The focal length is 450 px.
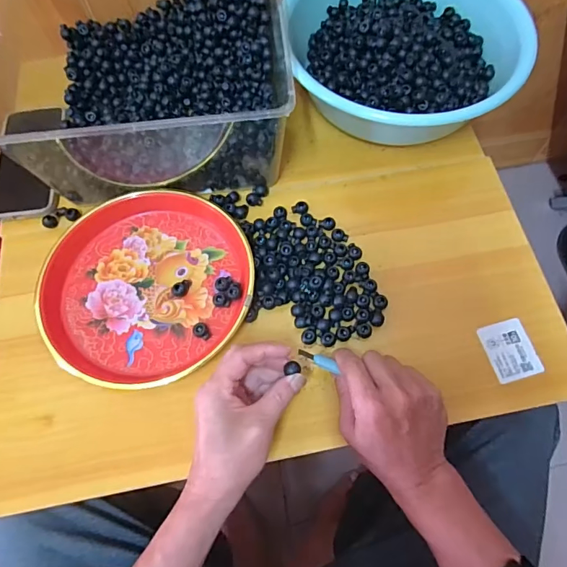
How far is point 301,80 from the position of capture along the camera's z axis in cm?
47.9

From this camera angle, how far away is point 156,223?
0.52 meters

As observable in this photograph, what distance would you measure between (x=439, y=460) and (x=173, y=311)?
0.30 metres

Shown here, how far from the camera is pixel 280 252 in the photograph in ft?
1.61

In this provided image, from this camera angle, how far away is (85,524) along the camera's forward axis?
1.703 feet

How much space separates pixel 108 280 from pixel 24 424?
0.16 m

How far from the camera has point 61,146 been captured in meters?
0.50

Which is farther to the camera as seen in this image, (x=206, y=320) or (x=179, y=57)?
(x=179, y=57)

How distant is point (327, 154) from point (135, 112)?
0.24 metres

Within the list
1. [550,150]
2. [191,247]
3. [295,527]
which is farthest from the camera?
[550,150]

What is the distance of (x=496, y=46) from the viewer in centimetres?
52.8

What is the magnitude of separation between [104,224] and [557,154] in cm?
97.6

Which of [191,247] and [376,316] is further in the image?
[191,247]

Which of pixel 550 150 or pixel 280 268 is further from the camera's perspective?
pixel 550 150

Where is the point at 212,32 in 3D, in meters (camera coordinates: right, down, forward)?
(-0.086, -0.304, 0.535)

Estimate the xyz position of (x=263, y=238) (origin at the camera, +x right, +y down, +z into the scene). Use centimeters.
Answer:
(-2.2, -5.1, 50.1)

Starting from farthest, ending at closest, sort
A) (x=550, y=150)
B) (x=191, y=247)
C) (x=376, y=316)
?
(x=550, y=150) > (x=191, y=247) > (x=376, y=316)

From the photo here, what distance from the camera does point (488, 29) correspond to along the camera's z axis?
531 mm

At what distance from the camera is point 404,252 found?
499mm

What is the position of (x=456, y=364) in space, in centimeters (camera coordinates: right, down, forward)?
(17.5, 8.2, 45.3)

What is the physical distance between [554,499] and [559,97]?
77.3 cm

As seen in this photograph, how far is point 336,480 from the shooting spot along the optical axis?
0.83 metres

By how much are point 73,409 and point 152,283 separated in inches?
5.70
